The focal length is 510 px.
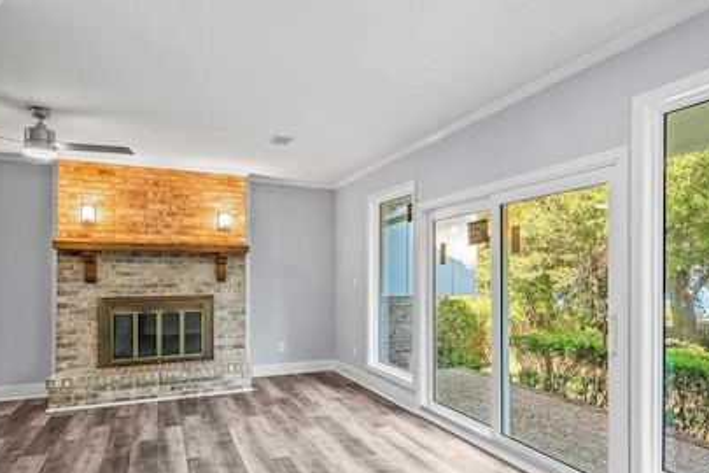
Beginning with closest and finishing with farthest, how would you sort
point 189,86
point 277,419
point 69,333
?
point 189,86 → point 277,419 → point 69,333

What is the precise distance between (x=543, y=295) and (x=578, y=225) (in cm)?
56

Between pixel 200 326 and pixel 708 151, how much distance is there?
18.3 feet

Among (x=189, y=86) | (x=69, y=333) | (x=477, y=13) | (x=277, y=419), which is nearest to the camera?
(x=477, y=13)

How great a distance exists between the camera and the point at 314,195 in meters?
7.19

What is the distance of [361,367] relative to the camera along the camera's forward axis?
20.1 feet

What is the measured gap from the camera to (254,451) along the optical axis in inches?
153

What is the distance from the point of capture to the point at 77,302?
5924 millimetres

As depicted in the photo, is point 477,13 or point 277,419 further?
point 277,419

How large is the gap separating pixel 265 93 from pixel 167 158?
2.51 meters

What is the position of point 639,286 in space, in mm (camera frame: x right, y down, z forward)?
(1502, 260, 2471)

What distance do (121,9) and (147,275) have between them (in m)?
4.00

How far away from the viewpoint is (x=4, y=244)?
19.4 ft

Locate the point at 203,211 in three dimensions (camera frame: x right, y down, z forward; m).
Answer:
(-1.76, -0.28, 6.44)

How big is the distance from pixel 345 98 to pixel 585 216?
190 centimetres

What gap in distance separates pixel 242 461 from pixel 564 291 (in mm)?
2561

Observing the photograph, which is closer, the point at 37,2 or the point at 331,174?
the point at 37,2

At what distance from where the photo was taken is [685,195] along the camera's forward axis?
7.92ft

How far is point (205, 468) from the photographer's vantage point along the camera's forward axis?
3.56m

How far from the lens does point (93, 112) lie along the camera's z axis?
4384 millimetres

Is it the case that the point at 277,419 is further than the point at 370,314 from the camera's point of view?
No

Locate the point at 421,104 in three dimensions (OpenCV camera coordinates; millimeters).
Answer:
(518, -981, 3844)

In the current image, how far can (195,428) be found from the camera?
4567mm
